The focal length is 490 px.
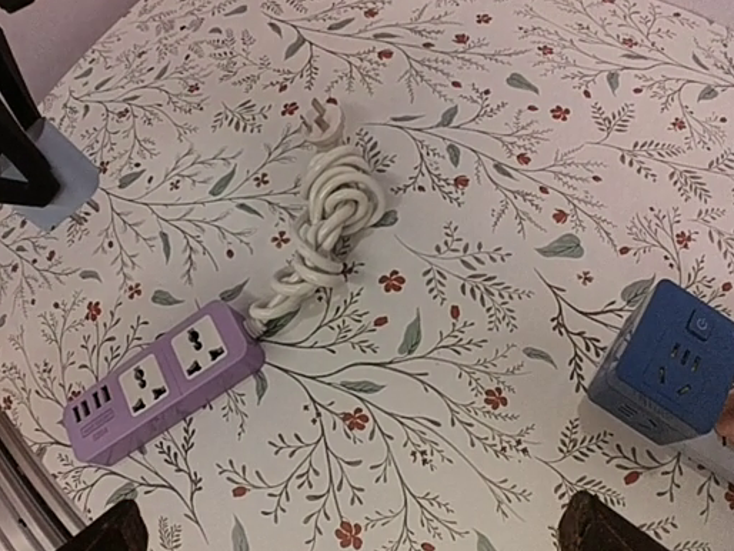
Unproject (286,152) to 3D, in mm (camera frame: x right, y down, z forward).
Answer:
(-68, -104, 399)

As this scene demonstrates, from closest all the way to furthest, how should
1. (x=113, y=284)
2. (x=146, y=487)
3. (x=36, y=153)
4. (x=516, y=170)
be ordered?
(x=36, y=153) → (x=146, y=487) → (x=516, y=170) → (x=113, y=284)

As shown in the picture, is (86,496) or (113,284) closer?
(86,496)

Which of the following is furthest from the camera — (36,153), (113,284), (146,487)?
(113,284)

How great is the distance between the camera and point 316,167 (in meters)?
0.327

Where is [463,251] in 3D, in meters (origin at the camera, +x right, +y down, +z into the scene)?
(0.066, -0.016, 0.332)

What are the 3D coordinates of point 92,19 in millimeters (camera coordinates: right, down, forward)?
(-412, -391, 586)

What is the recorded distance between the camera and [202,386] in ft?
0.971

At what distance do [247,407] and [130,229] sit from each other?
0.670 ft

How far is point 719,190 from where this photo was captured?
0.312 metres

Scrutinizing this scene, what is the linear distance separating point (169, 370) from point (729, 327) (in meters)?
0.330

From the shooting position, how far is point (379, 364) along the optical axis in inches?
12.22

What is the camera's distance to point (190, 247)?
378 mm

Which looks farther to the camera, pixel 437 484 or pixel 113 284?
pixel 113 284

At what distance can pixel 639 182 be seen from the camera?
1.076ft

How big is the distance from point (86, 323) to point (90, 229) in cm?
9.9

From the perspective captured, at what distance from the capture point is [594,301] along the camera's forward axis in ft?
0.983

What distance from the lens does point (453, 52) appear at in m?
0.415

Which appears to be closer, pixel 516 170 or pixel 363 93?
pixel 516 170

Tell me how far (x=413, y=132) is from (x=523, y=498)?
0.283 metres

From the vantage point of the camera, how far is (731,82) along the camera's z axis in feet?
1.150

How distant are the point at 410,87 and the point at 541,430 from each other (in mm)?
296

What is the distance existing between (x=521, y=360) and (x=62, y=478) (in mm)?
358
